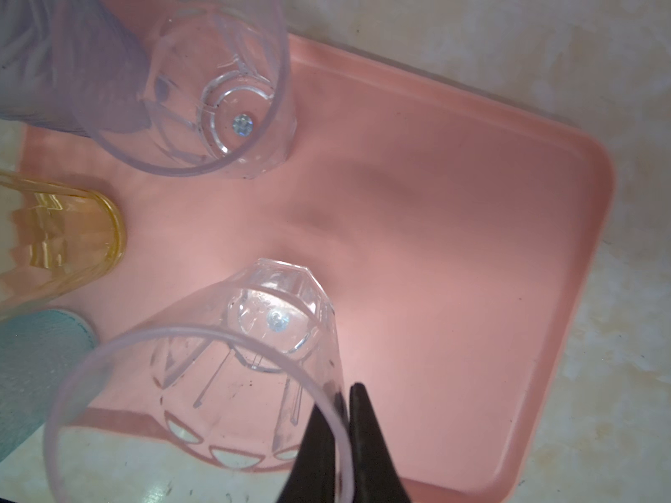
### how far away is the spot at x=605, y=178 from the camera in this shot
The spot at x=605, y=178 sits about 18.5cm away.

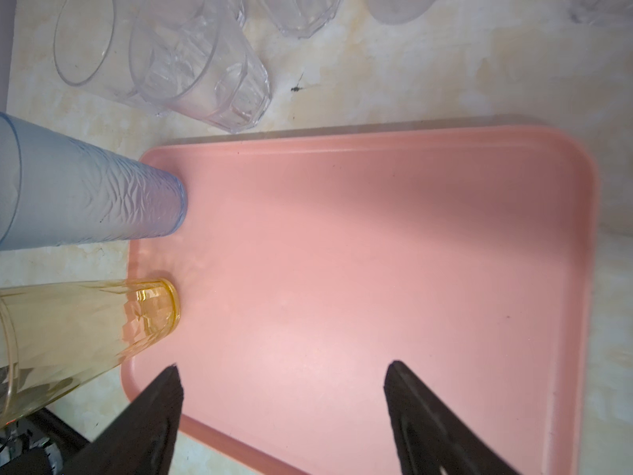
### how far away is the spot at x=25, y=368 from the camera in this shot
The spot at x=25, y=368 sits about 14.3cm away.

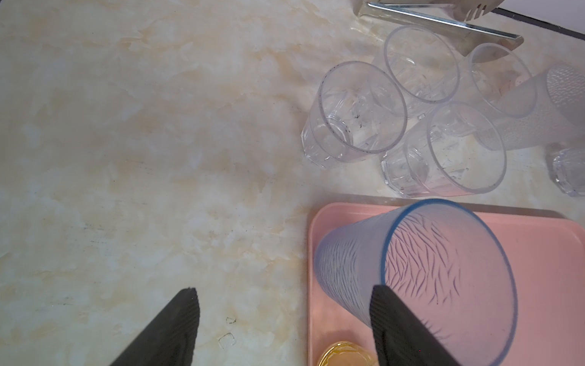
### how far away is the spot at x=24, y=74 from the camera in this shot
The spot at x=24, y=74 sits about 23.7cm away.

